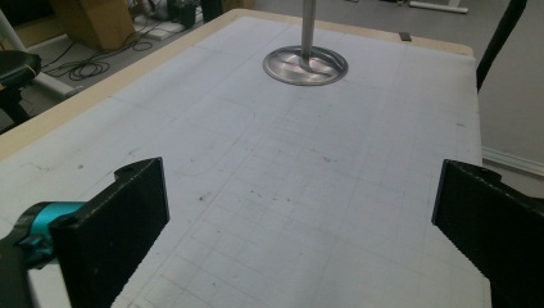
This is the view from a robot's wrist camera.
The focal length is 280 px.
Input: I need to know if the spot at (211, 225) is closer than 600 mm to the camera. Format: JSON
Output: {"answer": true}
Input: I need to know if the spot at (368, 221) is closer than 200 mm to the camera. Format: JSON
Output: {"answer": false}
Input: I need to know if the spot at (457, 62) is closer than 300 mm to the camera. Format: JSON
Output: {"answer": false}
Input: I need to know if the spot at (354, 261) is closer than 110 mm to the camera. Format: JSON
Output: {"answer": false}
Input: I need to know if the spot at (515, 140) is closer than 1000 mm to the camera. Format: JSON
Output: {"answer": false}
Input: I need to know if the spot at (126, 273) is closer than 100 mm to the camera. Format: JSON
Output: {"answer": true}
